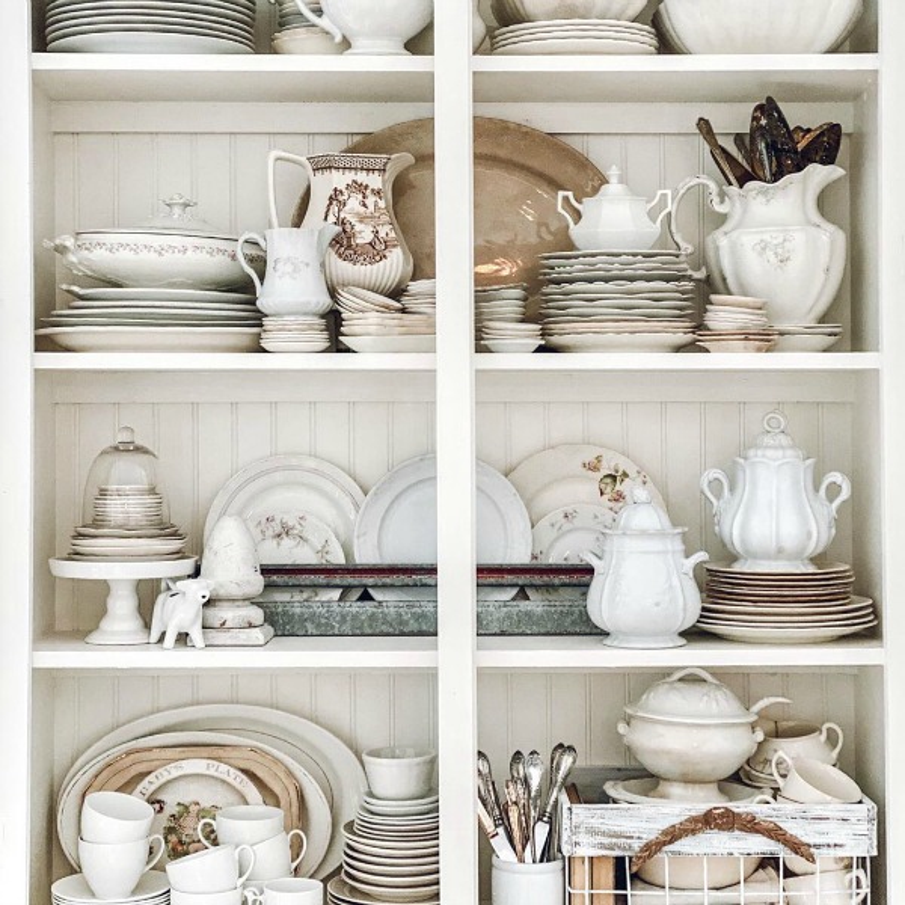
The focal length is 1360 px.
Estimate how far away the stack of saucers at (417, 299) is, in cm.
193.8
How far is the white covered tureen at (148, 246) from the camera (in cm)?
193.4
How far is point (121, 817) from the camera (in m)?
1.900
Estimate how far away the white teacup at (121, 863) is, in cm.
186.6
